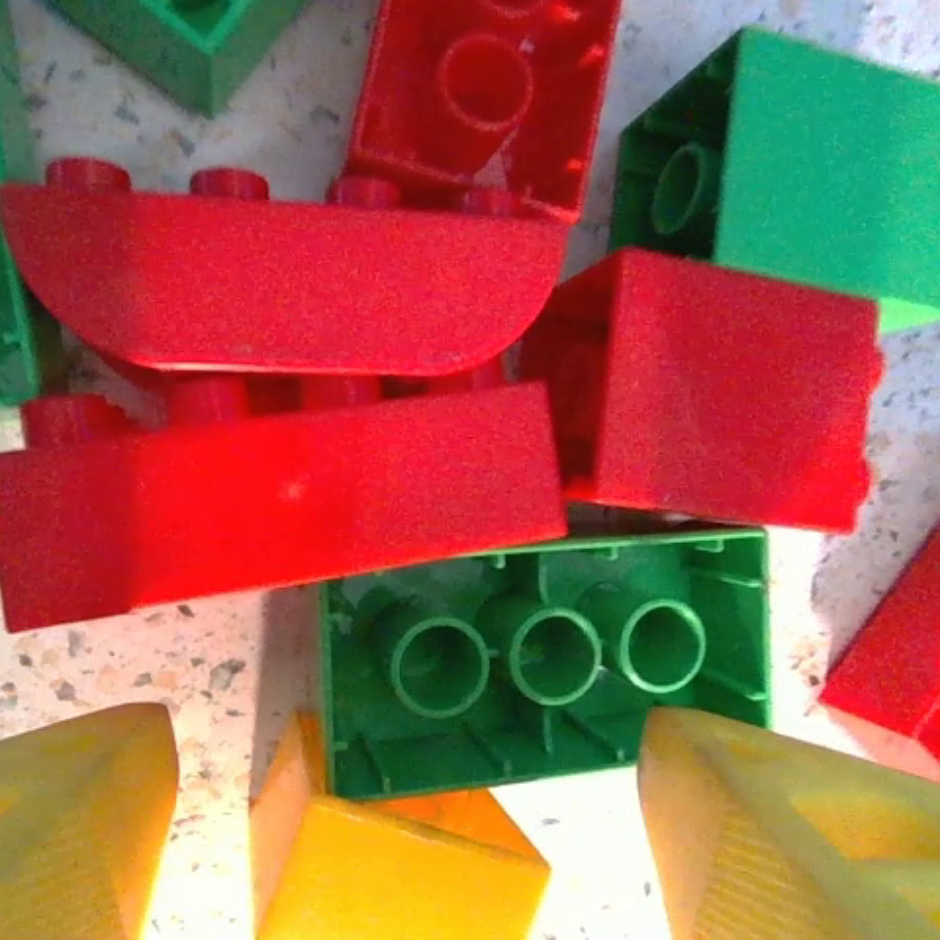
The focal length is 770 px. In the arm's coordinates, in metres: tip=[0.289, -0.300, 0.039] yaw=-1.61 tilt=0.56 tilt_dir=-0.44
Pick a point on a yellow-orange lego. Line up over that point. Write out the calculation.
Yellow-orange lego: at (386, 860)
Spot straight below the gripper: (375, 707)
Offset right in the picture ≈ -0.003 m
Offset up in the picture ≈ -0.011 m
Picture right, in the arm's axes = (cos(yaw), sin(yaw)) = (cos(-1.61), sin(-1.61)) = (-0.039, -0.999)
Picture up, in the arm's axes = (-sin(yaw), cos(yaw)) = (0.999, -0.039)
Move = offset right × picture right + offset up × picture up = -0.003 × (-0.039, -0.999) + (-0.011) × (0.999, -0.039) = (-0.011, 0.003) m
Goal = tip + move = (0.289, -0.300) + (-0.011, 0.003) = (0.278, -0.297) m
Length of the move = √((-0.011)² + 0.003²) = 0.011 m
Already lined up (within 0.02 m)? 0.011 < 0.02, so yes
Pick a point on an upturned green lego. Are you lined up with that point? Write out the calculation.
Upturned green lego: at (543, 666)
Spot straight below the gripper: (375, 707)
Offset right in the picture ≈ 0.023 m
Offset up in the picture ≈ 0.007 m
Picture right, in the arm's axes = (cos(yaw), sin(yaw)) = (cos(-1.61), sin(-1.61)) = (-0.039, -0.999)
Picture up, in the arm's axes = (-sin(yaw), cos(yaw)) = (0.999, -0.039)
Move = offset right × picture right + offset up × picture up = 0.023 × (-0.039, -0.999) + 0.007 × (0.999, -0.039) = (0.006, -0.023) m
Goal = tip + move = (0.289, -0.300) + (0.006, -0.023) = (0.295, -0.323) m
Length of the move = √(0.006² + (-0.023)²) = 0.024 m
Lined up (within 0.02 m)? 0.024 ≥ 0.02, so no
